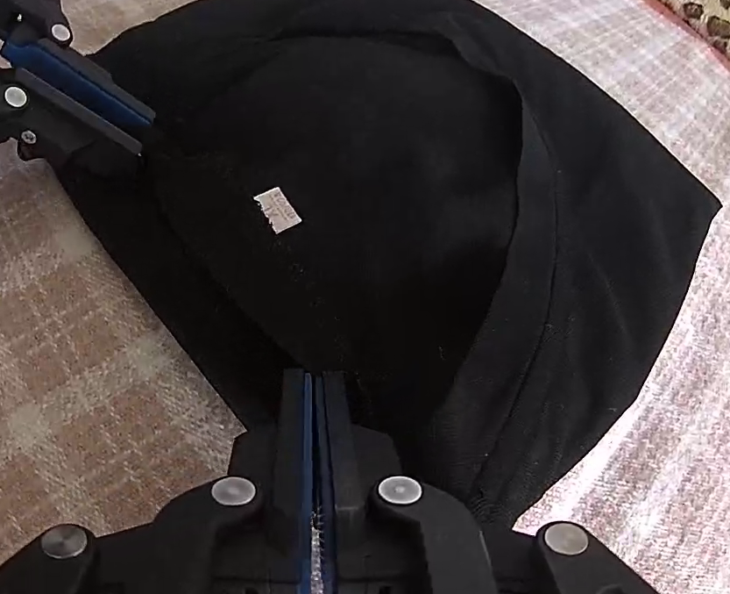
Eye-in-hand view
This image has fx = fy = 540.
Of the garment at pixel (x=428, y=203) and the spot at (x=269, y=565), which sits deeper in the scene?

garment at pixel (x=428, y=203)

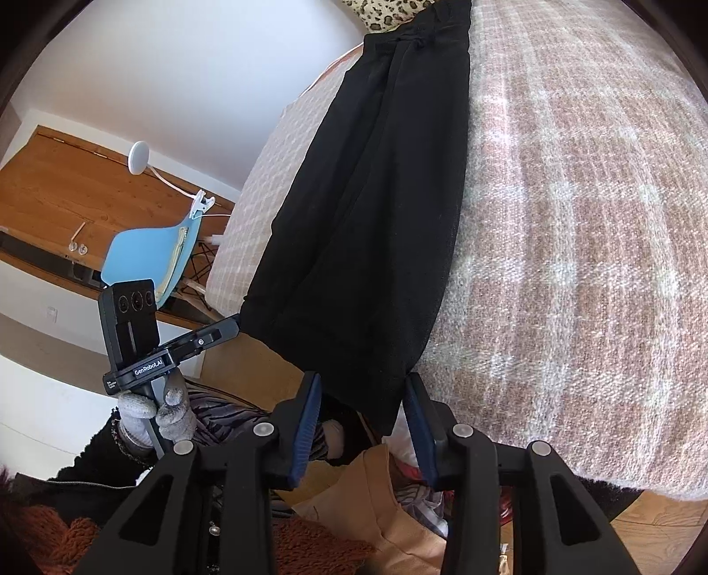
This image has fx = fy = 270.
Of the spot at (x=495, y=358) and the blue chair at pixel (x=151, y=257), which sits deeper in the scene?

blue chair at pixel (x=151, y=257)

